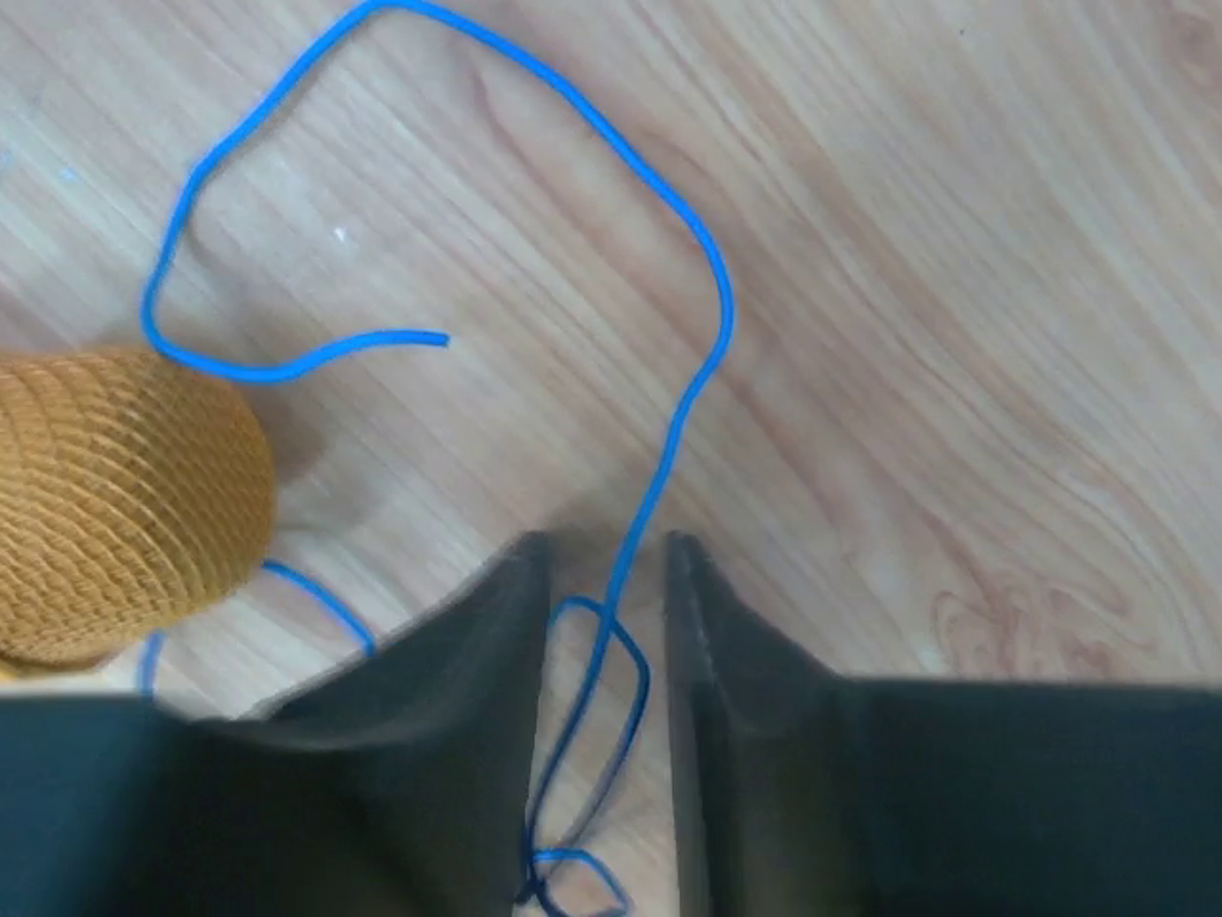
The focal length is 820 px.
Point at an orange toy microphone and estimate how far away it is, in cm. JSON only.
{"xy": [54, 482], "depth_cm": 10.3}
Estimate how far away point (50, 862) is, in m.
0.030
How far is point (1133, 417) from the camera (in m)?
0.144
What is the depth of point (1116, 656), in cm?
16.0
